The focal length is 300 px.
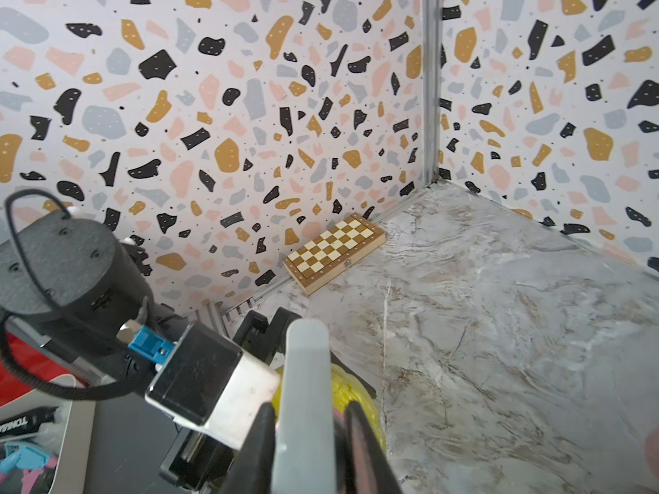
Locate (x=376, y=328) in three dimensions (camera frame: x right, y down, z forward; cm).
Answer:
(9.1, 15.3, 61.0)

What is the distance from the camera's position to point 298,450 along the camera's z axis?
0.231ft

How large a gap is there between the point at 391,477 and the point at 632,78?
687mm

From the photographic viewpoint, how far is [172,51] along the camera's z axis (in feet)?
1.63

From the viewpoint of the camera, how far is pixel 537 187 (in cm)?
70.1

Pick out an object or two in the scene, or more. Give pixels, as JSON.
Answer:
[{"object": "spray nozzle", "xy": [304, 366]}]

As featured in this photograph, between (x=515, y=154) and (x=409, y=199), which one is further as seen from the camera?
(x=409, y=199)

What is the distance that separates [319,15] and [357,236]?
0.45 meters

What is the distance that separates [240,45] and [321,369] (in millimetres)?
620

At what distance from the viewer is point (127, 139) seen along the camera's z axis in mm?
514

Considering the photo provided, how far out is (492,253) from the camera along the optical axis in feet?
2.24

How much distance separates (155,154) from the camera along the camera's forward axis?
54.8cm

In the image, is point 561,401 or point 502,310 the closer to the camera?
point 561,401

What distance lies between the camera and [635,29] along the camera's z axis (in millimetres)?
470

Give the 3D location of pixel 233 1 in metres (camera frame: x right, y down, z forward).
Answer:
(-0.169, -0.398, 0.513)

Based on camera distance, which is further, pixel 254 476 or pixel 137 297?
pixel 137 297

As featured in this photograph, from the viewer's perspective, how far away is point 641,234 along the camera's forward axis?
58.3cm

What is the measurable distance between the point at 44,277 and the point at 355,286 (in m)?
0.59
